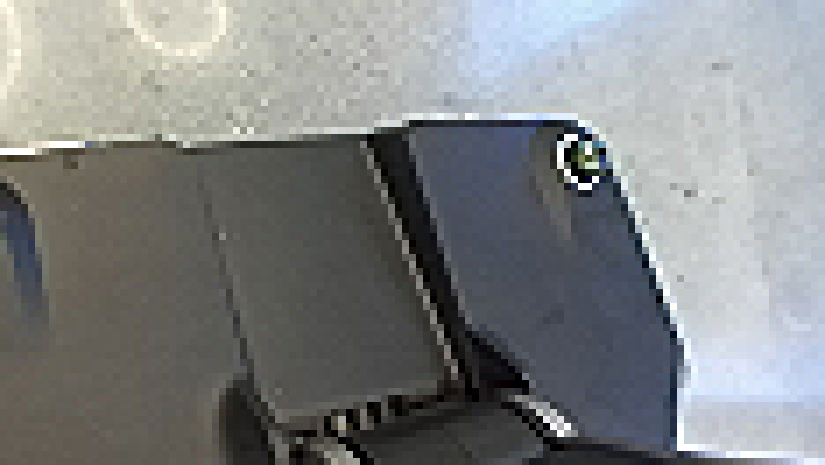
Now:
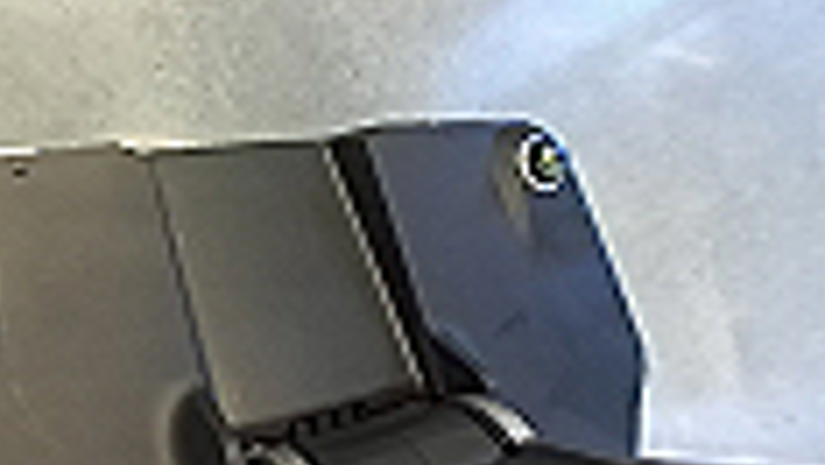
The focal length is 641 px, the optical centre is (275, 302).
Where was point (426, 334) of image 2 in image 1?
[461, 325]
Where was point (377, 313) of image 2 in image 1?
[412, 302]
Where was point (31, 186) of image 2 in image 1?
[81, 179]
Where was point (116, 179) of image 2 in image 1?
[160, 172]
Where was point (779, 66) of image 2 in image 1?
[821, 58]
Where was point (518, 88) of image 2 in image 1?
[552, 80]
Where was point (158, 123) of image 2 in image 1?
[202, 116]
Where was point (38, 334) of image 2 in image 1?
[88, 323]
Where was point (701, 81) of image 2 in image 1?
[740, 73]
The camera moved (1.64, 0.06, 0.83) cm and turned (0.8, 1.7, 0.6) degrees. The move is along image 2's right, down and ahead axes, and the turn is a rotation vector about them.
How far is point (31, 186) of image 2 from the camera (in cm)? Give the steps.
Same point in image 1: (81, 179)
Lens distortion: small
With the camera's turn undone = (81, 179) rotated by (-0.8, -1.7, -0.6) degrees = (59, 189)
Disparity in x = 59 - 31 = 28 px
Pixels from centre = 59 - 275 = -216 px
Depth = (focal length * move right - pixels from centre * move ahead) / disparity = (641 * 1.64 - (-216) * 0.83) / 28 = (1051.24 - (-179.28)) / 28 = 1230.52 / 28 = 43.9 cm
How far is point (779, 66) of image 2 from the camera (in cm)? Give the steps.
Same point in image 1: (821, 58)
Lens distortion: small
With the camera's turn undone = (821, 58) rotated by (-0.8, -1.7, -0.6) degrees = (784, 68)
Disparity in x = 784 - 779 = 5 px, too small to triangulate
Depth by eye ≈ 130.0 cm
